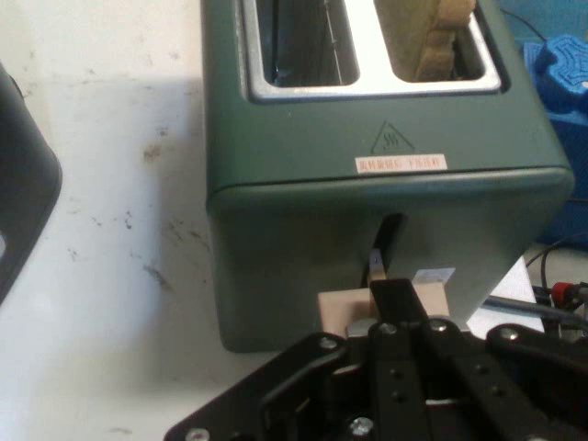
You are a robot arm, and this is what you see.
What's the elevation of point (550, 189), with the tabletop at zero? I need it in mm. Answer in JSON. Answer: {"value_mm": 148}
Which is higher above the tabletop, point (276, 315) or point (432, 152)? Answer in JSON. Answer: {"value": "point (432, 152)"}
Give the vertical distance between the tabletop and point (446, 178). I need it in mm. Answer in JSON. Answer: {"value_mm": 153}
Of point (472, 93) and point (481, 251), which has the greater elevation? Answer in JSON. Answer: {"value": "point (472, 93)"}
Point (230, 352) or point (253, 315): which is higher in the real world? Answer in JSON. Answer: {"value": "point (253, 315)"}
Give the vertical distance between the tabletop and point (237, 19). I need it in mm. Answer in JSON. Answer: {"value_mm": 152}
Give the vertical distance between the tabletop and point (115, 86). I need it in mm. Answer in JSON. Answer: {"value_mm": 0}
